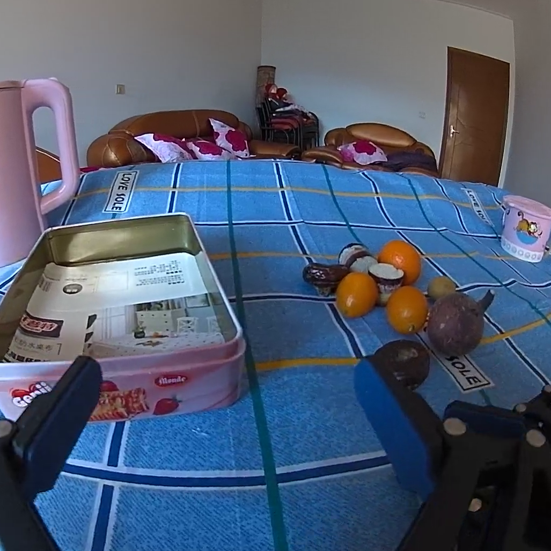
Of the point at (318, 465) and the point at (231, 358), the point at (318, 465) is lower.
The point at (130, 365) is 1.6 inches above the table.
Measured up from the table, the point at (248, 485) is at 0.0 inches.
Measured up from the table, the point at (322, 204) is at 0.8 inches.
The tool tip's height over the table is 2.3 inches.
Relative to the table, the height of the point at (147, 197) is 1.0 inches.
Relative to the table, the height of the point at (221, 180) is 1.5 inches.
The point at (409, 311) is 0.8 inches above the table.
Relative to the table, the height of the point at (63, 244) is 1.0 inches.
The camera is 6.0 inches above the table.
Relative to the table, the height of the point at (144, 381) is 1.2 inches.
